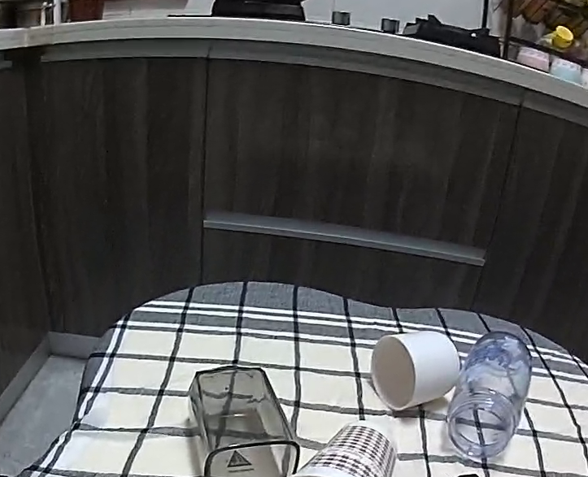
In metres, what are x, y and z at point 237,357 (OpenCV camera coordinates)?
(-0.055, 0.117, 0.481)

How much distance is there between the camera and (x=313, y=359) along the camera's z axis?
497mm

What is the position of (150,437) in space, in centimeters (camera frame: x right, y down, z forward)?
(-11.3, 15.7, 36.3)

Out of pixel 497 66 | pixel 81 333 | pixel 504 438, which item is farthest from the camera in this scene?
pixel 81 333

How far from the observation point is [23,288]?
3.199 ft

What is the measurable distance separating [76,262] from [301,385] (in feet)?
2.559

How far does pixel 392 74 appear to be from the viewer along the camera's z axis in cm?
87.8

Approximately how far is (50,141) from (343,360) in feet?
2.569

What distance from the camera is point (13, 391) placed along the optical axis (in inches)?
36.91

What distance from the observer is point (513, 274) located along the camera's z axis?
101.5 cm

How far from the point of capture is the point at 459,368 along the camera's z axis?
0.438m

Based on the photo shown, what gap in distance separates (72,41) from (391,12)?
0.903m

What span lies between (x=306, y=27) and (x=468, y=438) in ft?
2.331

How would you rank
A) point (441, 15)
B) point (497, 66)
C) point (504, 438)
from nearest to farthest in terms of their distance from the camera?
point (504, 438) → point (497, 66) → point (441, 15)

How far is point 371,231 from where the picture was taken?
1001 mm

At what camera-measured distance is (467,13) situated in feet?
4.356

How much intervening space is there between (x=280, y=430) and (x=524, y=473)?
23.2 centimetres

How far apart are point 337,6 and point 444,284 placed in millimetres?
854

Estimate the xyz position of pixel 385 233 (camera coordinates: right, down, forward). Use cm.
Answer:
(18.5, -1.3, 100.2)

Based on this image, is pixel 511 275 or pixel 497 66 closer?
pixel 497 66

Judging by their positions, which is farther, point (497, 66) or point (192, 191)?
point (192, 191)

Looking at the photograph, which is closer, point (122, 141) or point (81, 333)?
point (122, 141)

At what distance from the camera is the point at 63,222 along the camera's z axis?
1015 mm
